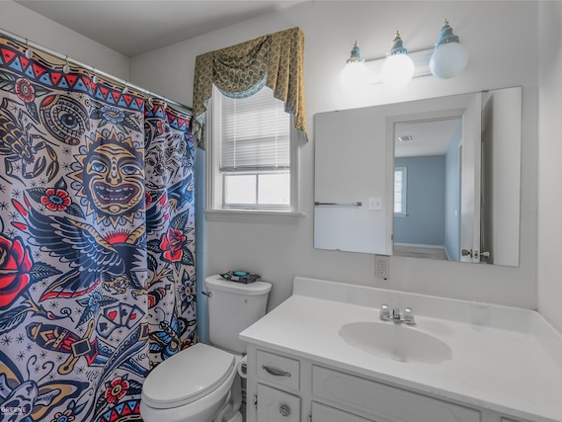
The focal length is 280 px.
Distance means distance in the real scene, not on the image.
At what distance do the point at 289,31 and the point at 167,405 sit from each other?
6.36 feet

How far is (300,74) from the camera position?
1.52 meters

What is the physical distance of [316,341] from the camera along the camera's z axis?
1.07 meters

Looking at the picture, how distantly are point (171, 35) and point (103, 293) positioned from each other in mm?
1702

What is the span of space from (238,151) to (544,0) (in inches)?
61.8

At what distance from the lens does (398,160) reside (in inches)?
54.4

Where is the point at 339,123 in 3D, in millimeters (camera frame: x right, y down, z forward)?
(308, -469, 1486)

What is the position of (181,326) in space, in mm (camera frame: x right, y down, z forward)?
(-653, 752, 1773)

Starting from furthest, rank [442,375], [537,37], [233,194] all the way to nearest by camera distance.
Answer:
[233,194] → [537,37] → [442,375]

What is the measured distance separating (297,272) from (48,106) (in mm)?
1429

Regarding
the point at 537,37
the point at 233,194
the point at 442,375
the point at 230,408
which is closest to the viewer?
the point at 442,375

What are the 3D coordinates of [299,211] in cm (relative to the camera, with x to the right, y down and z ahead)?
(11, 0, 161)

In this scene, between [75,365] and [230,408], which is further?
[230,408]

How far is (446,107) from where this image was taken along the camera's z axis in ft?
4.25

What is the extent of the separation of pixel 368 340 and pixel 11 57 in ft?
6.01

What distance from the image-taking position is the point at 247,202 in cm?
187

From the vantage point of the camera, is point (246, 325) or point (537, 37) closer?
point (537, 37)

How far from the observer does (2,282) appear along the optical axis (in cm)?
98

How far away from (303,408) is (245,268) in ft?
2.88

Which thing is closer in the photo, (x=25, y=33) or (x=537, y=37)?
(x=537, y=37)

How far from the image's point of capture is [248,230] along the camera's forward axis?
1742 millimetres

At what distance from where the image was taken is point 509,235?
47.7 inches

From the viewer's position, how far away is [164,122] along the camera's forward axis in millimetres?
1608
